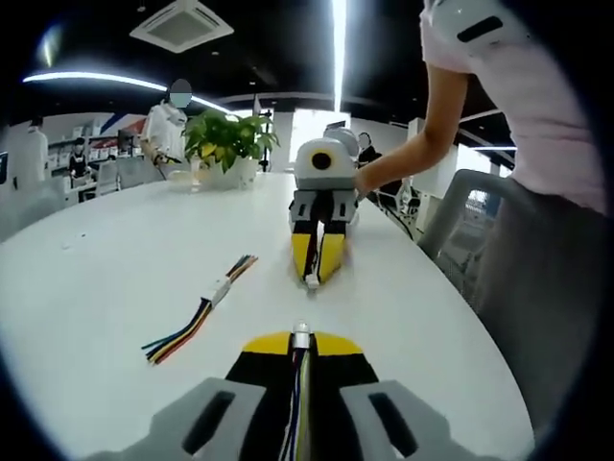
<question>what is distance of point (373, 360) to the camera</question>
<answer>4.3 inches from the camera.</answer>
<question>Depth reading at point (359, 281)?</question>
<answer>It's roughly 7.9 inches from the lens.</answer>
<question>Is the separation between point (216, 145) and the camera under 12 inches? Yes or no?</question>
<answer>no</answer>
<question>Guess how far point (248, 327) is from the lens.</question>
<answer>Maybe 5.0 inches.</answer>
<question>Find the distance between point (468, 147) and point (359, 281).</question>
<answer>Estimated: 223.5 inches.</answer>
<question>Point (442, 112) or point (468, 147), which one's closer?</question>
<answer>Point (442, 112) is nearer the lens.</answer>
<question>Give the 3D distance separating point (248, 327) and point (442, 112).</question>
<answer>16.8 inches</answer>
<question>Is point (163, 245) more than 4 inches from where the picture was taken? Yes or no?</question>
<answer>yes</answer>
